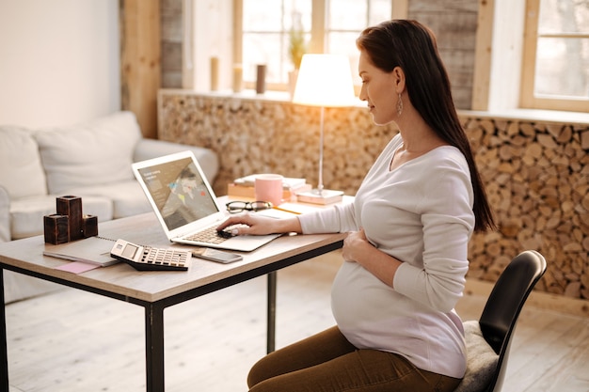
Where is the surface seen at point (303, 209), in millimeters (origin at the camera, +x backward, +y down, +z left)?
(-2713, 48, -32)

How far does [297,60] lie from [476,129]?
1222 millimetres

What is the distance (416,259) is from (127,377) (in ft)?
5.19

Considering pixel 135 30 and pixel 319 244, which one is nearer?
pixel 319 244

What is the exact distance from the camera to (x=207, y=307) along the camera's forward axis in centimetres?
370

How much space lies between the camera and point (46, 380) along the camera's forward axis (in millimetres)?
2889

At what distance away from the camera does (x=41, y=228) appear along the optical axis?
372 centimetres

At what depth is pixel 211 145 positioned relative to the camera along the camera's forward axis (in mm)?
4809

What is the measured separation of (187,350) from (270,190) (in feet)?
2.94

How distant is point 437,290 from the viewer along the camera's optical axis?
1665 millimetres

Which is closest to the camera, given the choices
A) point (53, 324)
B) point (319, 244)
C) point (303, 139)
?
point (319, 244)

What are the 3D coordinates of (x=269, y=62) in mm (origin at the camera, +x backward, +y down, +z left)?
(-4883, -873, 163)

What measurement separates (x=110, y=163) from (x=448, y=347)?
3210 millimetres

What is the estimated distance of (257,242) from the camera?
2.19 meters

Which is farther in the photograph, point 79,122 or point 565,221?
point 79,122

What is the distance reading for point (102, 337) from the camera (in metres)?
3.30

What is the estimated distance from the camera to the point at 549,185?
3.60 metres

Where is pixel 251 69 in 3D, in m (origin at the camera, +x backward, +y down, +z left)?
(-4.96, -0.84, 0.28)

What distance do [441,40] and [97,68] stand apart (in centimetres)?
230

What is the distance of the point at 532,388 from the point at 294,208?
1.15 metres

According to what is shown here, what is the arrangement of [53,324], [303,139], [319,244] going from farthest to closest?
[303,139]
[53,324]
[319,244]

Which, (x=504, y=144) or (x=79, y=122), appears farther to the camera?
(x=79, y=122)

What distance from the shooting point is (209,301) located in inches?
149
